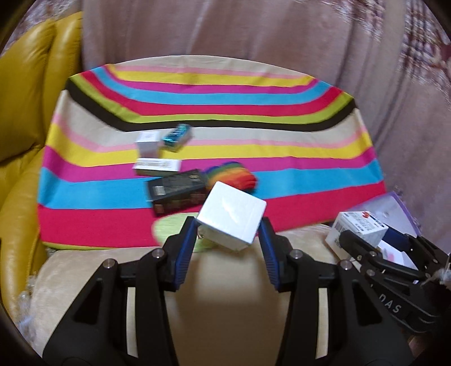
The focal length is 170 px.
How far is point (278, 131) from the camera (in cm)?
46.0
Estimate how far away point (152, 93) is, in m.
0.481
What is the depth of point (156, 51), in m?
0.463
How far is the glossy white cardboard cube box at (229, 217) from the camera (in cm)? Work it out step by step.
True size: about 3.9 cm
Edge pixels: (202, 206), (257, 230)
Size in the image = sqrt((257 - 202)^2 + (230 - 206)^2) = 60 px
Distance = focal length * true size / size in the image = 170 * 3.9 / 60 = 11.1 cm
